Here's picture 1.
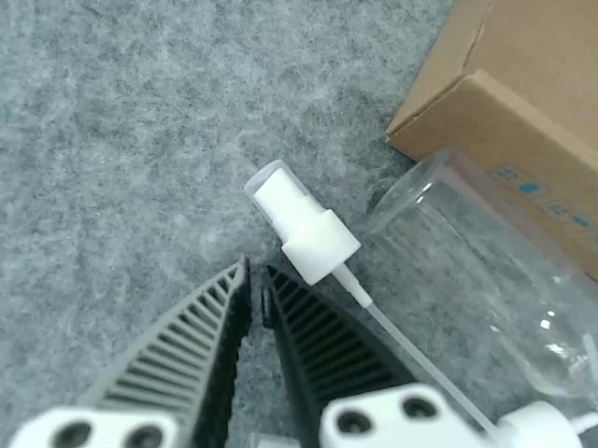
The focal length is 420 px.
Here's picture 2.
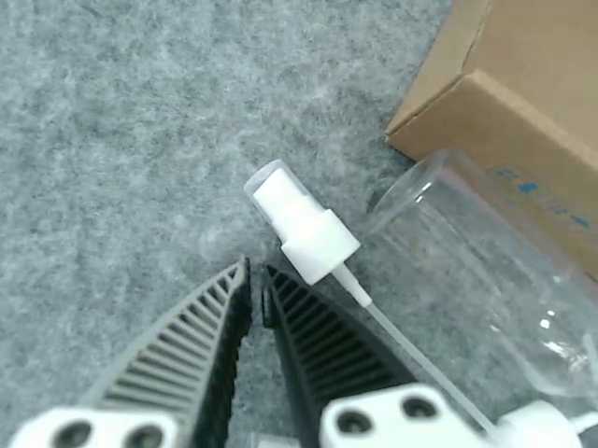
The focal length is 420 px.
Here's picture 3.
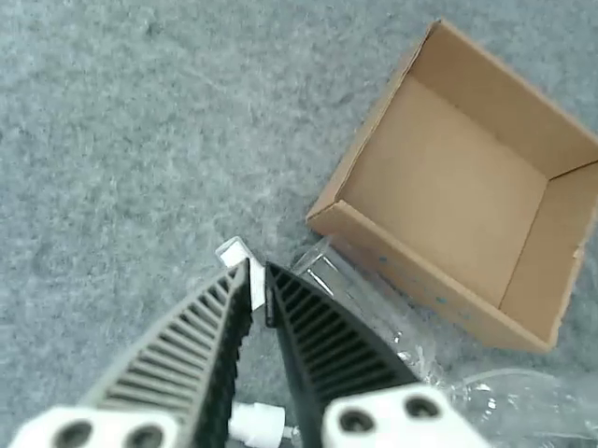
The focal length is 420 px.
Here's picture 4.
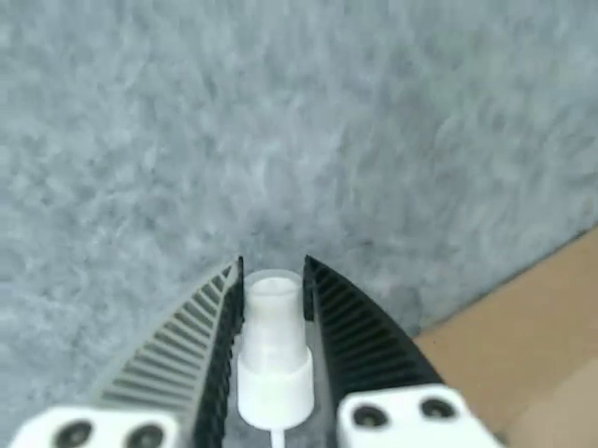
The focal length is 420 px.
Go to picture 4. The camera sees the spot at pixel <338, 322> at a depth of 4.1in.
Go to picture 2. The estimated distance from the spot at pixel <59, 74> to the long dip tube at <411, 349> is 6.1in.
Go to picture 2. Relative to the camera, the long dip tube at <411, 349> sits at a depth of 5.8in.
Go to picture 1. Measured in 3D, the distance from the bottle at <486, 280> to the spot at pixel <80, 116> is 6.2in.
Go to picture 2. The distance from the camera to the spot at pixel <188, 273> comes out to 5.6in.
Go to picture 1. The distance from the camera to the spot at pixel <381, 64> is 6.6in.
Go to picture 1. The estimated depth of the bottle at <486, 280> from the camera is 6.2in.
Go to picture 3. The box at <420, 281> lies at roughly 9.5in from the camera.
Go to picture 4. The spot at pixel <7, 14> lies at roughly 4.4in from the camera.
